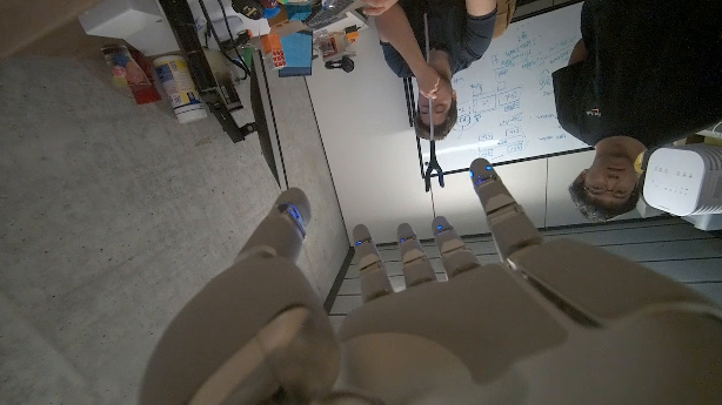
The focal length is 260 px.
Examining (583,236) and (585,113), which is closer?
(585,113)

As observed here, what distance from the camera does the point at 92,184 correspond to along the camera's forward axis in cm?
77.8

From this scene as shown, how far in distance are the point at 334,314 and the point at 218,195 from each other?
46.18 inches

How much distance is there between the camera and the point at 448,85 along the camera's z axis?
1.16 m

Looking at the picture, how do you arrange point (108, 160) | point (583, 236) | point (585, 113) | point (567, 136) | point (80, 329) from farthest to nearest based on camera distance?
1. point (583, 236)
2. point (567, 136)
3. point (585, 113)
4. point (108, 160)
5. point (80, 329)

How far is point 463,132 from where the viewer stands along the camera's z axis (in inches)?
72.86

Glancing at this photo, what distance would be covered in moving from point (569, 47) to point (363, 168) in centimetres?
154.6

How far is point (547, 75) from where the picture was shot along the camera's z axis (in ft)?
5.30

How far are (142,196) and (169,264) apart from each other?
0.24 meters

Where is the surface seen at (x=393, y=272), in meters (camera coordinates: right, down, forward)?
(0.277, 0.559, 2.198)

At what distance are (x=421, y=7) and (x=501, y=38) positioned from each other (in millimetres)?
804

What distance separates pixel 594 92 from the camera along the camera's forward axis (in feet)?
3.49

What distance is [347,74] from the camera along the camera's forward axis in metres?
2.12

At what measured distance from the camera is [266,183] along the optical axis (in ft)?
5.08

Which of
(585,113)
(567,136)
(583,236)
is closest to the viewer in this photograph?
(585,113)

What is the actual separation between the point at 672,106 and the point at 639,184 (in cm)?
27.3

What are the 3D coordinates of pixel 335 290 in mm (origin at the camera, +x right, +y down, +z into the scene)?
(-212, 687, 2161)

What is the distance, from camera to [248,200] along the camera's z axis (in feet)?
4.55

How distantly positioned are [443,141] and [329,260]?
1262mm

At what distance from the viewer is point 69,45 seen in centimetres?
69.7

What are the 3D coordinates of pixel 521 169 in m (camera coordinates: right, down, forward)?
(1.281, -0.235, 2.086)

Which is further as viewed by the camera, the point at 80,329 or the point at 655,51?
the point at 655,51
